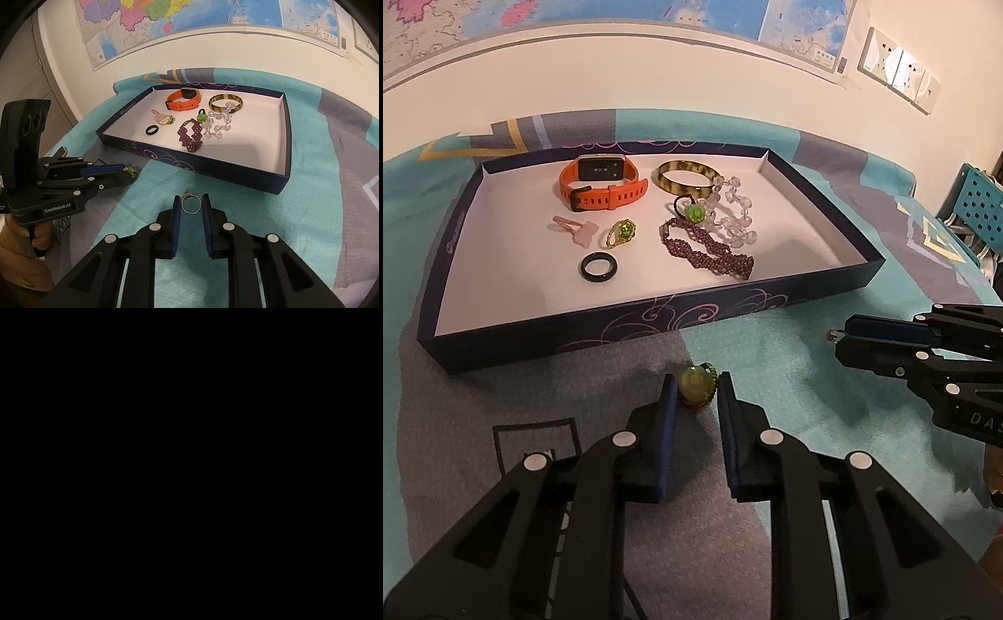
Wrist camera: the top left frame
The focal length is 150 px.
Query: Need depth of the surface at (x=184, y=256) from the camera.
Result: About 4.2 in from the camera.
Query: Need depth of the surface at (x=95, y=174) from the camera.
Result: About 5.1 in from the camera.
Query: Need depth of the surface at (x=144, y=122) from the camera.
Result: About 10.0 in from the camera.
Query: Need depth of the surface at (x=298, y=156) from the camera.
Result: About 5.7 in from the camera.
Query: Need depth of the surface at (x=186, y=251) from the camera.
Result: About 4.3 in from the camera.
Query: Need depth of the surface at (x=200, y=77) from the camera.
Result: About 12.4 in from the camera.
